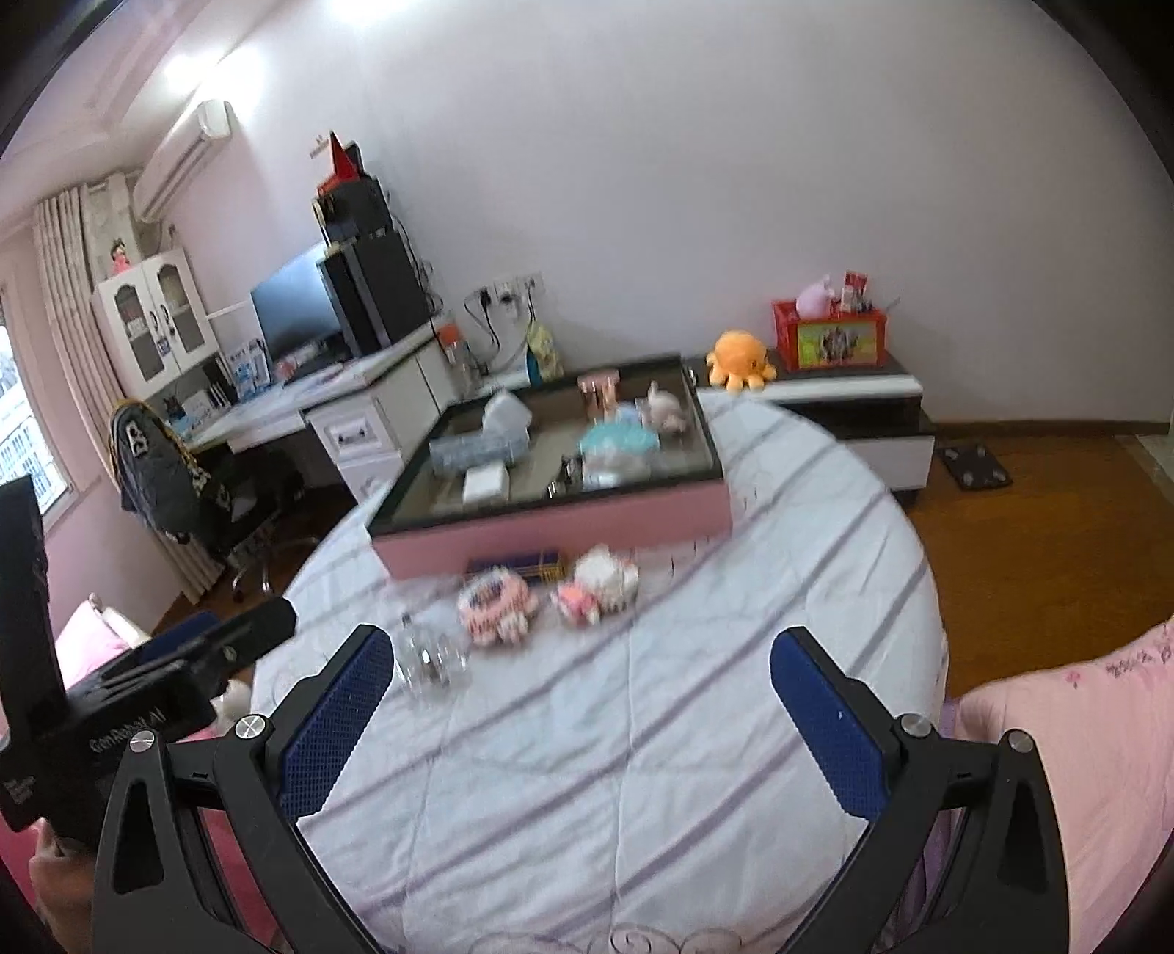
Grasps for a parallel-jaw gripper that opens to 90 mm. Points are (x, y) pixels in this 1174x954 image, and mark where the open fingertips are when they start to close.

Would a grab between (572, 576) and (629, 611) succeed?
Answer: Yes

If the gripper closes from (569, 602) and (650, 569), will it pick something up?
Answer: No

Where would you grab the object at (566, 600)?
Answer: [[566, 578], [631, 614]]

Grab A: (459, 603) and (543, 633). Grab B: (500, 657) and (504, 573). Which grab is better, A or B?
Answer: A

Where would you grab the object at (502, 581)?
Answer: [[457, 644], [542, 585]]

